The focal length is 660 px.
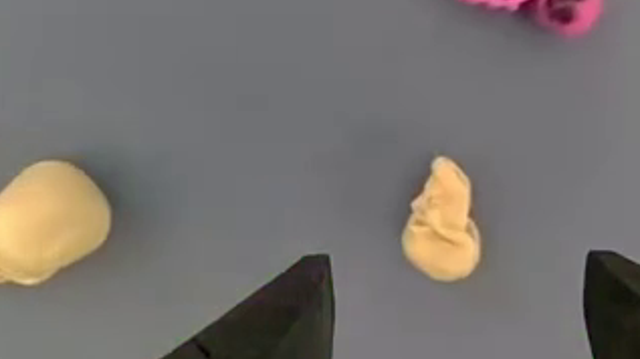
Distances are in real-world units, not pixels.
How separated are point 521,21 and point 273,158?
0.188ft

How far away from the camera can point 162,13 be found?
0.132 metres

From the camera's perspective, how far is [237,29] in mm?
132

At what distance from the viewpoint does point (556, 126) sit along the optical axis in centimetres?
13.3

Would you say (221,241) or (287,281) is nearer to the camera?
(287,281)

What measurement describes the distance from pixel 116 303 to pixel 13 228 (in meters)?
0.032

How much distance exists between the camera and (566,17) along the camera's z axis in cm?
11.8

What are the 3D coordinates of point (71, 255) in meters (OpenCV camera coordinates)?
(-0.048, 0.015, 0.133)

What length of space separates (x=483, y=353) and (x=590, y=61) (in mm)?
69

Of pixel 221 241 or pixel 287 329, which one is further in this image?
pixel 221 241

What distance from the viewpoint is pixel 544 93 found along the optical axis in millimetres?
131

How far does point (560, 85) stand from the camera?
0.428 feet

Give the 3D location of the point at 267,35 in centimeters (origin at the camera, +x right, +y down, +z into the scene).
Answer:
(-1.0, -2.8, 13.2)

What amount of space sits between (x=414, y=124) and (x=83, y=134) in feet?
0.221

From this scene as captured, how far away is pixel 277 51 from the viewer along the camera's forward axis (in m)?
0.132

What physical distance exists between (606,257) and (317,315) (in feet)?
0.151

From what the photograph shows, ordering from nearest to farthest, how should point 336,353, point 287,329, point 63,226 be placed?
point 287,329 → point 63,226 → point 336,353

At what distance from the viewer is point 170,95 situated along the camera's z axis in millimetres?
136

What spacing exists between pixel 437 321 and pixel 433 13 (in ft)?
0.222

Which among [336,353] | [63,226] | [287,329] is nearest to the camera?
[287,329]

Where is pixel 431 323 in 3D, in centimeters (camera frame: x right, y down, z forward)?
(2.5, 3.3, 14.7)

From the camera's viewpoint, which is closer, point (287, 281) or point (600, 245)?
point (287, 281)

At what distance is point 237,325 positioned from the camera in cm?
8.0
